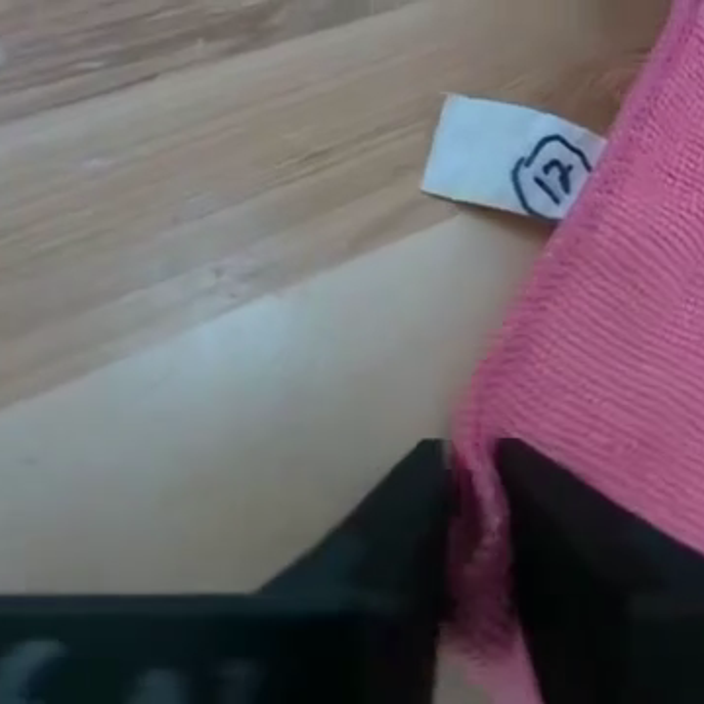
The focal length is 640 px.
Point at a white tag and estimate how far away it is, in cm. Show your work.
Location: (511, 159)
Opposite edges: (435, 142), (588, 174)
Apparent span = √((588 - 435)² + (174 - 142)²) = 156 px
Actual span ≈ 2.8 cm
Depth = focal length · actual span / apparent span = 640 · 2.8 / 156 = 11.5 cm
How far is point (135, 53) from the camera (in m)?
0.10
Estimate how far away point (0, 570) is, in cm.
8.6
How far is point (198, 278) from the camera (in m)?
0.10
